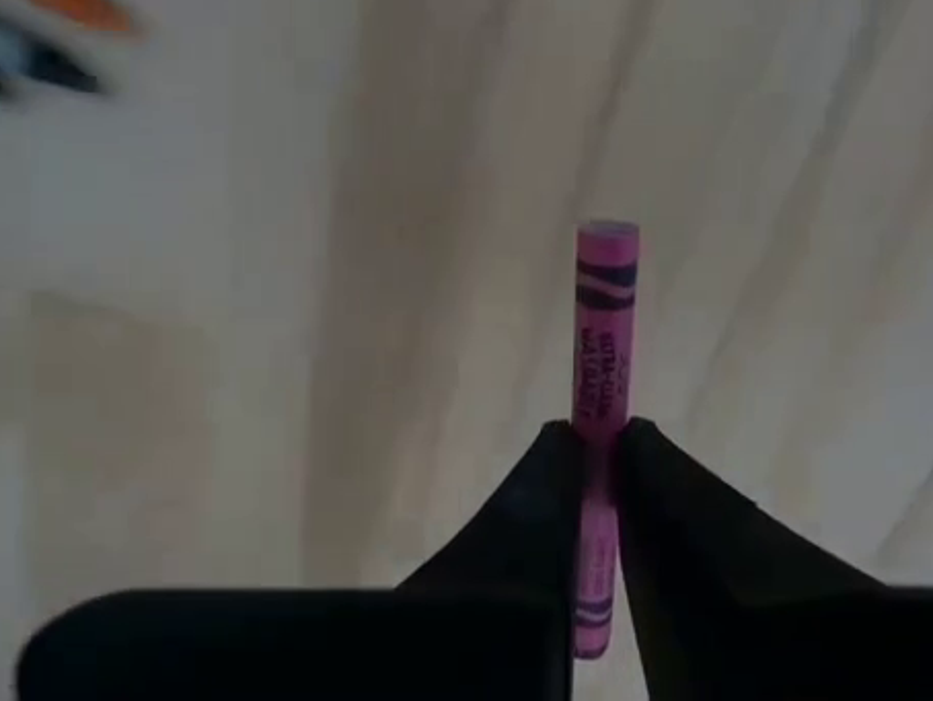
The pink-purple crayon at x=603, y=331 sits nine centimetres from the camera.
